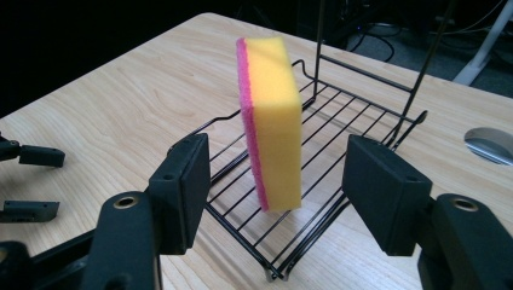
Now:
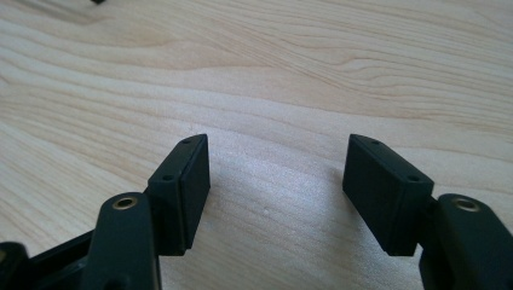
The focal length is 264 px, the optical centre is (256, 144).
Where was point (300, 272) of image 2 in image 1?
out of view
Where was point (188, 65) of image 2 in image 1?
out of view
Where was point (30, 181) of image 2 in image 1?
out of view
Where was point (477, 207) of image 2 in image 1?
on the gripper
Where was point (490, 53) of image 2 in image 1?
out of view
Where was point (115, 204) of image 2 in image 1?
on the gripper
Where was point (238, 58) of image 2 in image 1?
out of view
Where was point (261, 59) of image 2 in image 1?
out of view
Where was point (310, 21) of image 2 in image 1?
out of view
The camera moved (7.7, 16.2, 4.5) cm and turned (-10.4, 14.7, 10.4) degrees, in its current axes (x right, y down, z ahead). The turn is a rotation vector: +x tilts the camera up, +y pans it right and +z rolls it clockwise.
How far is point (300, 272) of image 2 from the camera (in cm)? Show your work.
Same point in image 1: out of view, so can't triangulate
Depth by eye ≈ 9.3 cm
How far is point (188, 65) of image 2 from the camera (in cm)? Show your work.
Same point in image 1: out of view, so can't triangulate
Depth by eye ≈ 14.4 cm
